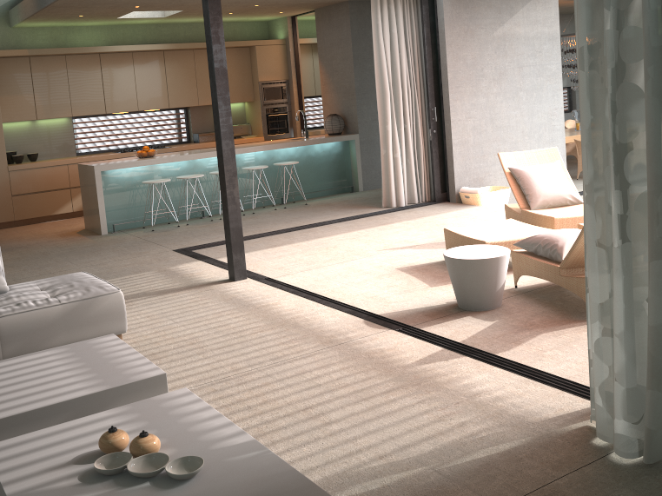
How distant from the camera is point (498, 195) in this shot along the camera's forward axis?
10023mm

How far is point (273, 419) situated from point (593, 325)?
5.31 feet

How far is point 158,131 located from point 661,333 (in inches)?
436

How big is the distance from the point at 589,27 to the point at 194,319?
12.2ft

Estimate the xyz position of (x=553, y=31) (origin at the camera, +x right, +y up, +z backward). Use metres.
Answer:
(3.22, 3.12, -10.84)

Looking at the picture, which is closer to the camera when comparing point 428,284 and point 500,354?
point 500,354

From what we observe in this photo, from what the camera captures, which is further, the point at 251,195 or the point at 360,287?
the point at 251,195

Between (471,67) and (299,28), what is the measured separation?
4.94 metres

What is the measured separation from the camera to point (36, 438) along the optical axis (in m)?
3.33

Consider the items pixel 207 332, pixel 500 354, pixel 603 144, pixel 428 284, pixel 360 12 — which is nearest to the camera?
pixel 603 144

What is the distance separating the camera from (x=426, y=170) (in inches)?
408

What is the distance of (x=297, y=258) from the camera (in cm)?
766

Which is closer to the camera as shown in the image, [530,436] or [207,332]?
[530,436]

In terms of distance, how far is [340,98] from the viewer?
1208 cm

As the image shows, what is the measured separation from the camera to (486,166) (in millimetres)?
10440

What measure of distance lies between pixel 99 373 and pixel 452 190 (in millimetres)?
6948

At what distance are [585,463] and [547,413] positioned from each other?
498 millimetres

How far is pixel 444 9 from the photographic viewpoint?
9722 millimetres

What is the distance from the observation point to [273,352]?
4921 mm

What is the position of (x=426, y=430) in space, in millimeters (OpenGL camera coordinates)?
(442, -842, -3672)

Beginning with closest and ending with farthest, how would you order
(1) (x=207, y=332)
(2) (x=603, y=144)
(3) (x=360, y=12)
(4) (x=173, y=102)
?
(2) (x=603, y=144)
(1) (x=207, y=332)
(3) (x=360, y=12)
(4) (x=173, y=102)

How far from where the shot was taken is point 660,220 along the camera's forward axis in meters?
2.93

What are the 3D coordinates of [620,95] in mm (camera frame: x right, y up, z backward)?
(1160, 611, -3030)
